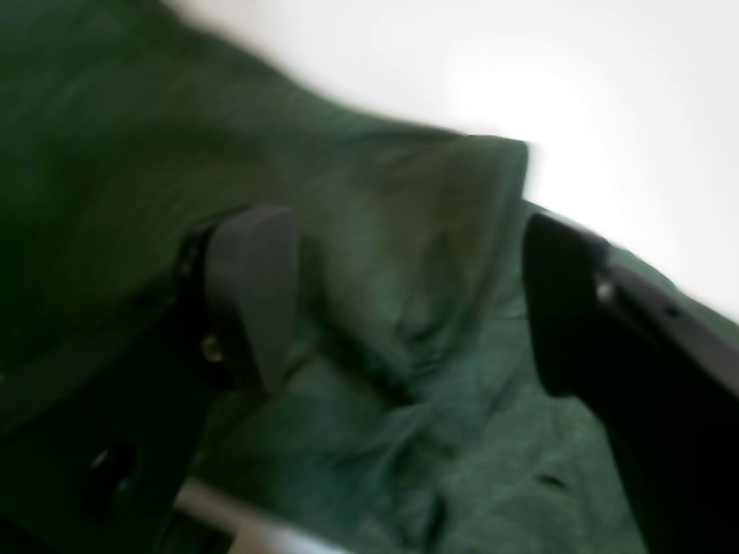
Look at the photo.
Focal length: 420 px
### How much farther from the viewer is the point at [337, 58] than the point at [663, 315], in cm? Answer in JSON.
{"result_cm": 11.7}

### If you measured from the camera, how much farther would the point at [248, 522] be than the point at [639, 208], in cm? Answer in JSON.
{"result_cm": 4.5}

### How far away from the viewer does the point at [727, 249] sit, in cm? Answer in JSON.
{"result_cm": 18.1}

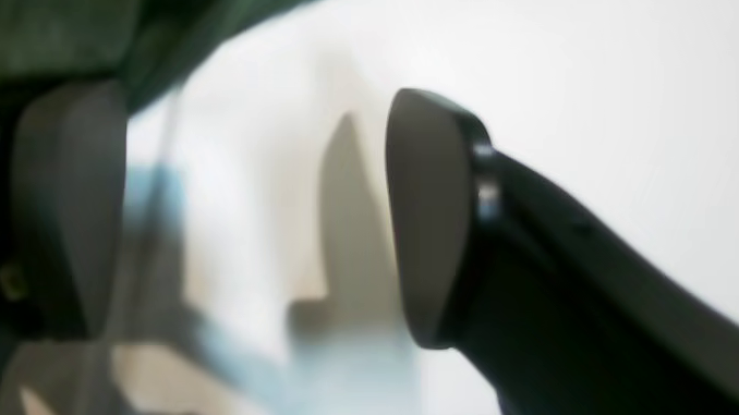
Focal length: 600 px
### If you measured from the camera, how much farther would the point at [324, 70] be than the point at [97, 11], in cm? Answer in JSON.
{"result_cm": 2.6}

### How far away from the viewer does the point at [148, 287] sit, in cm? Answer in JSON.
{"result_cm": 12.3}

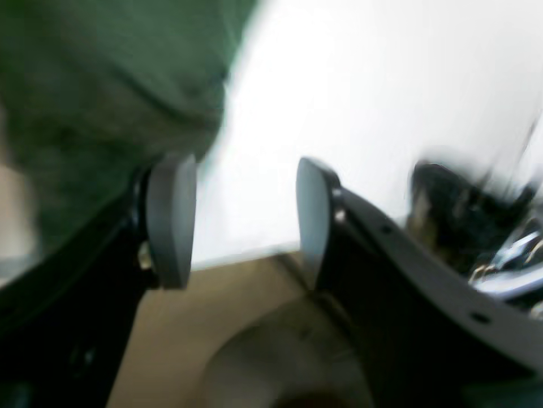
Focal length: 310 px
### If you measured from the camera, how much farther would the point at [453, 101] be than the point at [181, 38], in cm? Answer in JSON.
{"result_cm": 12.9}

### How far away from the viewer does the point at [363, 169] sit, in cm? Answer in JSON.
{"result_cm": 27.6}

